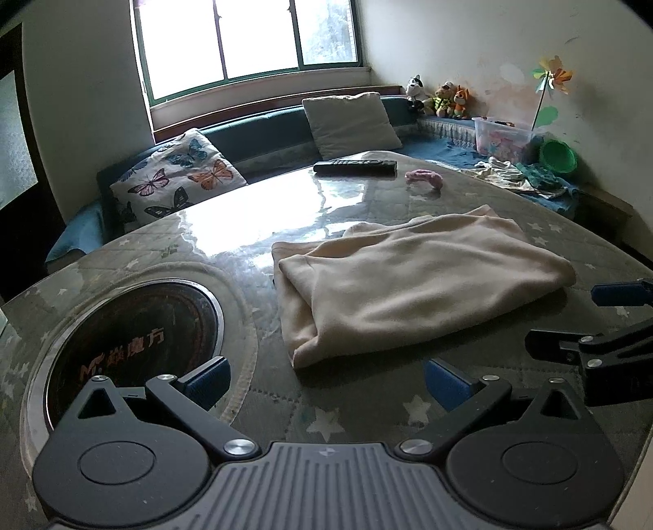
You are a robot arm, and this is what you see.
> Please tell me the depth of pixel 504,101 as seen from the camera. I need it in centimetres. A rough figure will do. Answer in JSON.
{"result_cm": 146}
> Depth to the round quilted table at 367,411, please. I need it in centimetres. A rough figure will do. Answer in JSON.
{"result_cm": 18}
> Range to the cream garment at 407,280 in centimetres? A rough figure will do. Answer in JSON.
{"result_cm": 25}
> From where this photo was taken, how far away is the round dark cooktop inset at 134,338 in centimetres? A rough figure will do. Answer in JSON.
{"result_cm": 27}
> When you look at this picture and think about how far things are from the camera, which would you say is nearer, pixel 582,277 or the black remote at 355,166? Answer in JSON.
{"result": "pixel 582,277"}
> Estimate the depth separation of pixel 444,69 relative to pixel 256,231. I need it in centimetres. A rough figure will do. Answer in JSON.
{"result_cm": 132}
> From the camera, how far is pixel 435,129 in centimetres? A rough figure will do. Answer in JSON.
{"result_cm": 191}
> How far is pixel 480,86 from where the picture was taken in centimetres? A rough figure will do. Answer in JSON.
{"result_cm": 156}
